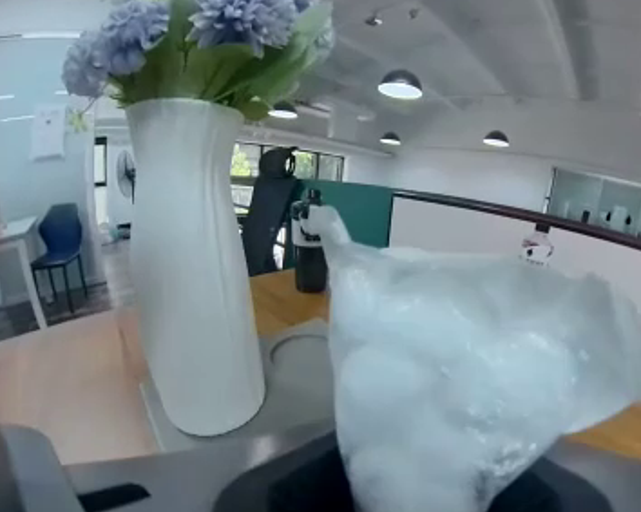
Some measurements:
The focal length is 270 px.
sensor-to-vase distance (centimetres):
18
